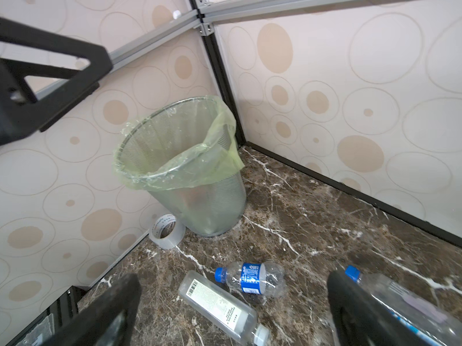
Tell me the x, y and z of the blue-labelled bottle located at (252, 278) as seen from the camera, in centimetres, with x right, y down, z forward.
Answer: (3.9, 20.9, 40.5)
in camera coordinates (x right, y down, z forward), what is the position of the tape roll? use centimetres.
Answer: (-18.9, 19.0, 55.4)
